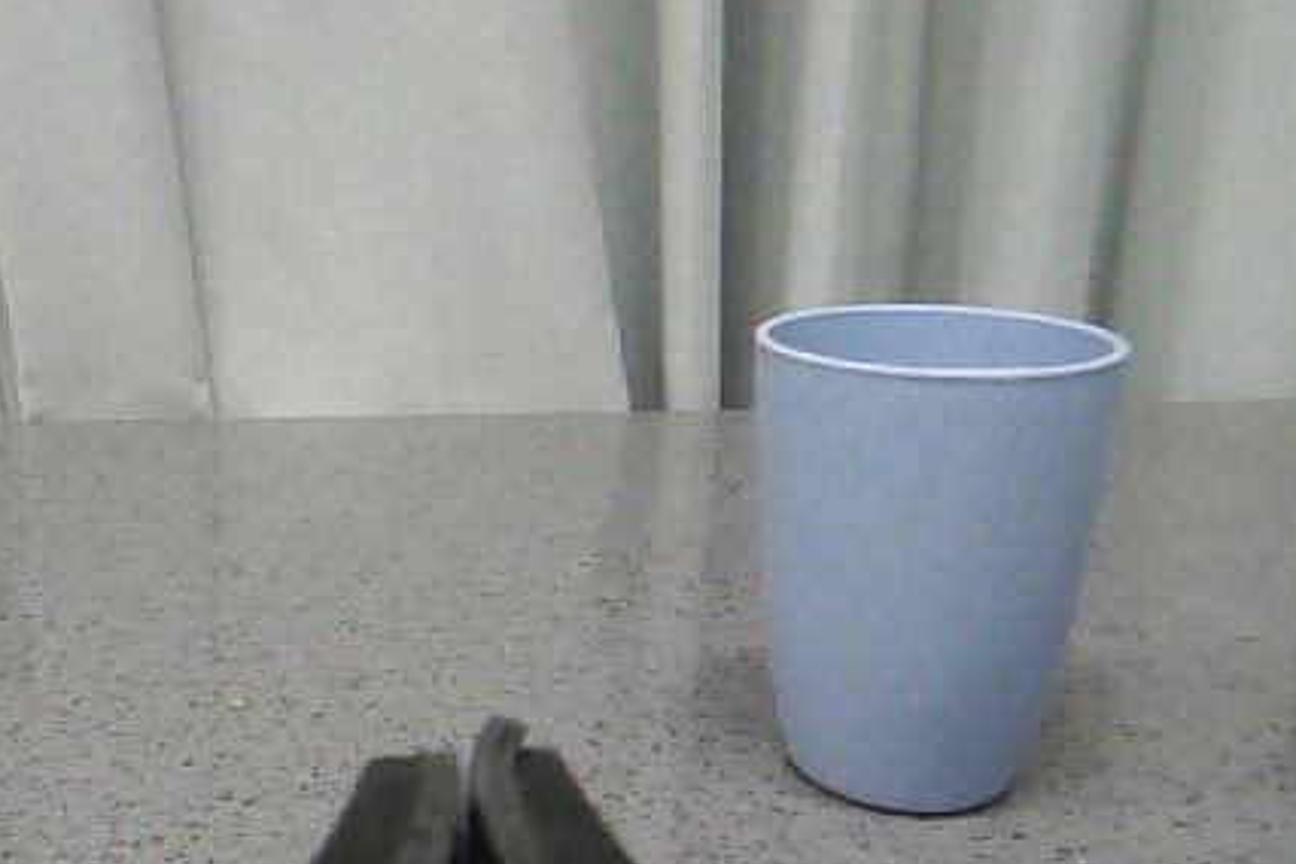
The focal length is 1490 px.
Is the breadth of the blue cup near <932, 552> smaller than 10 cm? True or false?
True
Actual length of the blue cup near <932, 552>, please. [centimeters] Just the number.
12.1
At what distance from the camera does the blue cup near <932, 552> appear (centimeters)? Just the number.
31.0
